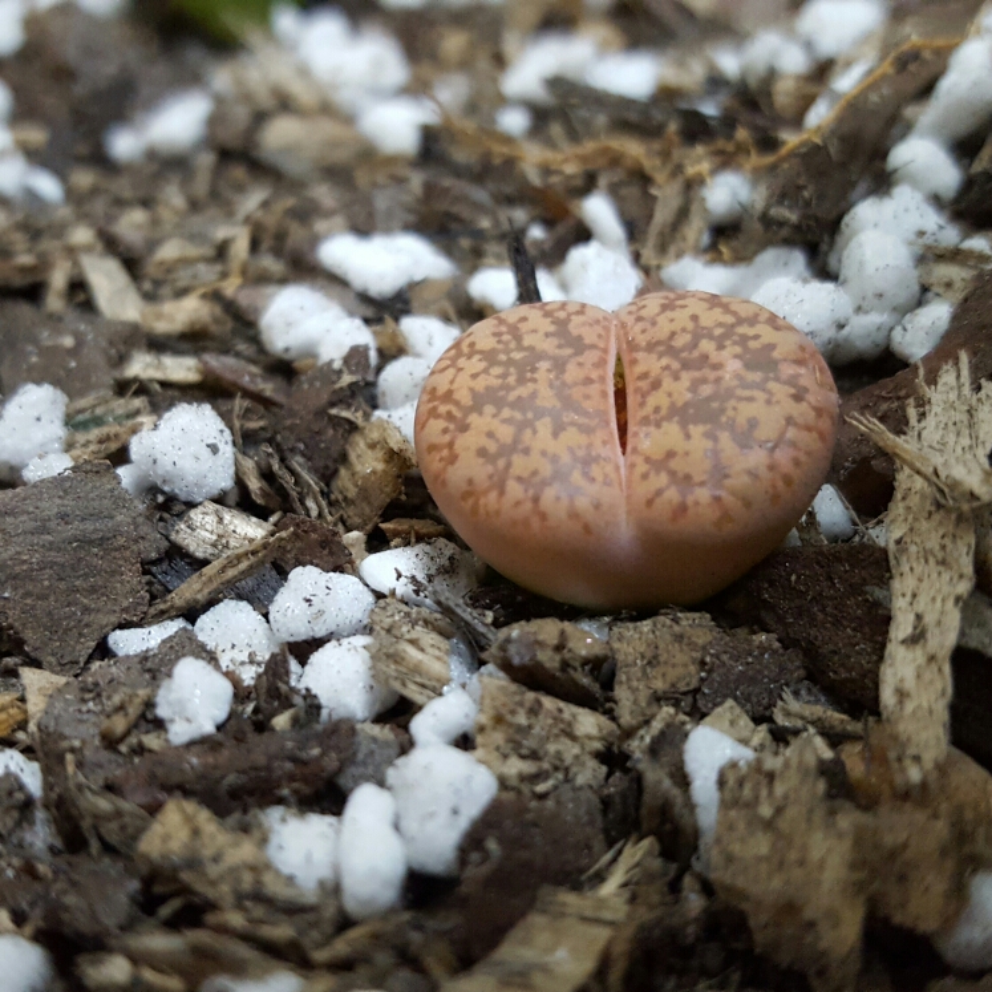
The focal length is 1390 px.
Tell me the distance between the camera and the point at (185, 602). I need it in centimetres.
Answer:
7.1
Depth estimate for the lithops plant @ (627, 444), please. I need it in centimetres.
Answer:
6.4
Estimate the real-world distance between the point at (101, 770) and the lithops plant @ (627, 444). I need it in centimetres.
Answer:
2.8
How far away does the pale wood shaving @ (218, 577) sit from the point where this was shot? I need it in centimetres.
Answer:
7.1
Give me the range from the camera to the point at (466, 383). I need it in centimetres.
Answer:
6.6
